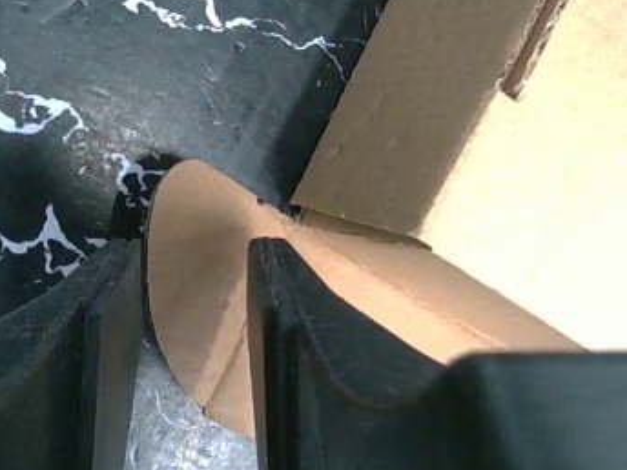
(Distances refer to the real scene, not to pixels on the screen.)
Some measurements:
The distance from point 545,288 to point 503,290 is 0.4 inches.
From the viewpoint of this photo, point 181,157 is 6.1 inches away.
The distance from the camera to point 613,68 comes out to 5.4 inches.
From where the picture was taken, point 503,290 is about 5.2 inches away.
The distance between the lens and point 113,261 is 4.9 inches.
